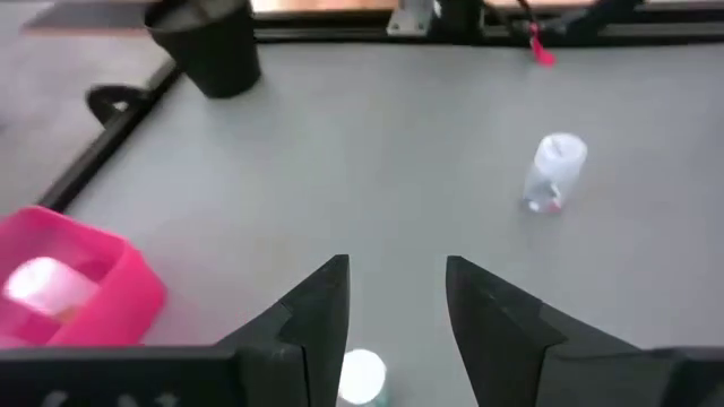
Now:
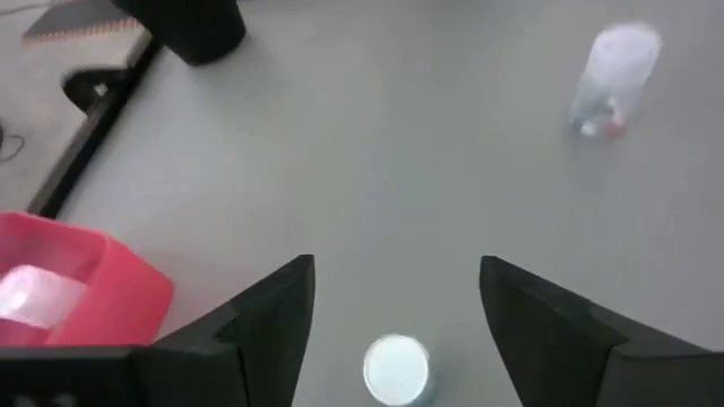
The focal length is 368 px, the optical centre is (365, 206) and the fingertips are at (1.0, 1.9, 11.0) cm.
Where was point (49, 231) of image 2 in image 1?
[68, 229]
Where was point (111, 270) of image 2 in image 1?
[123, 273]
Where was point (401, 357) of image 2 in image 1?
[364, 368]
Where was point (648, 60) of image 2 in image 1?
[578, 162]
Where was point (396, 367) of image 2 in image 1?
[359, 375]
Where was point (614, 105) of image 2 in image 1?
[556, 190]
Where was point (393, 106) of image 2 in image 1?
[379, 160]
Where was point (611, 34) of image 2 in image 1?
[553, 139]
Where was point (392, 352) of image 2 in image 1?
[358, 364]
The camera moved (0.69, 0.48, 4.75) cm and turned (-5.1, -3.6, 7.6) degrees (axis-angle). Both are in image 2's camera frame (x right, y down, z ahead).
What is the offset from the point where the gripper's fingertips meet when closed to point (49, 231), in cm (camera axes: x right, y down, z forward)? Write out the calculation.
Same point in image 1: (68, 229)
Lens distortion: small
Corrected for the turn = (68, 229) rotated by (5.1, 3.6, -7.6) degrees = (109, 232)
Shift in x = 109 - 49 = 60 px
Pixels from centre = 109 - 365 = -256 px
Depth = (focal length × move right - pixels from centre × move ahead) / shift = (368 × 0.69 - (-256) × 4.75) / 60 = (253.92 - (-1216)) / 60 = 1469.92 / 60 = 24.5 cm
Right of the camera ≈ -21.4 cm
Down from the camera ≈ 1.7 cm
Offset = (right, down, depth) - fingertips = (-21.4, 1.7, 24.5) - (1.0, 1.9, 11.0) = (-22.4, -0.2, 13.5) cm
Between the fingers? no
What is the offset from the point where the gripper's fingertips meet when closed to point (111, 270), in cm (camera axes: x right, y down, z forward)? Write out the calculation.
Same point in image 1: (123, 273)
Lens distortion: small
Corrected for the turn = (123, 273) rotated by (5.1, 3.6, -7.6) degrees = (166, 266)
Shift in x = 166 - 111 = 55 px
Pixels from centre = 166 - 365 = -199 px
Depth = (focal length × move right - pixels from centre × move ahead) / shift = (368 × 0.69 - (-199) × 4.75) / 55 = (253.92 - (-945.25)) / 55 = 1199.17 / 55 = 21.8 cm
Right of the camera ≈ -15.3 cm
Down from the camera ≈ 3.8 cm
Offset = (right, down, depth) - fingertips = (-15.3, 3.8, 21.8) - (1.0, 1.9, 11.0) = (-16.3, 1.9, 10.8) cm
Between the fingers? no
